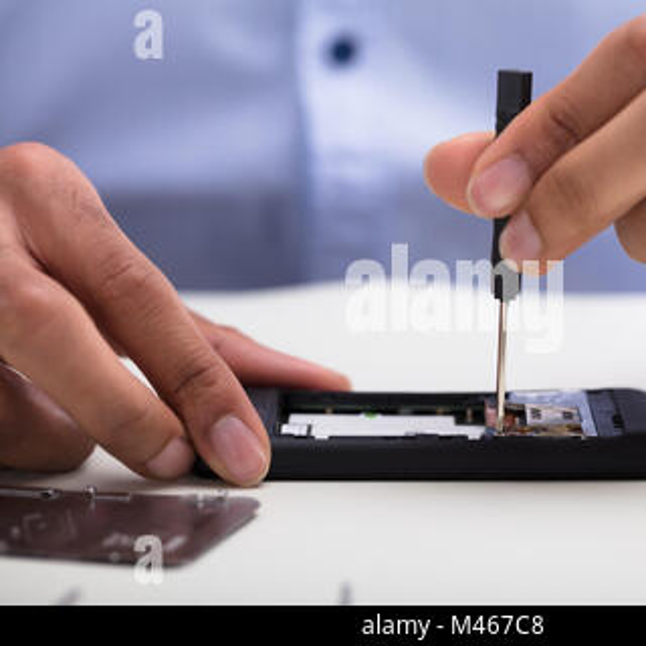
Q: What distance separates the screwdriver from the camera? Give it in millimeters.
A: Roughly 421 mm
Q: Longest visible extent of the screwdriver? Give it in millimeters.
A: Roughly 91 mm
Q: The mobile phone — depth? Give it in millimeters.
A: Roughly 429 mm
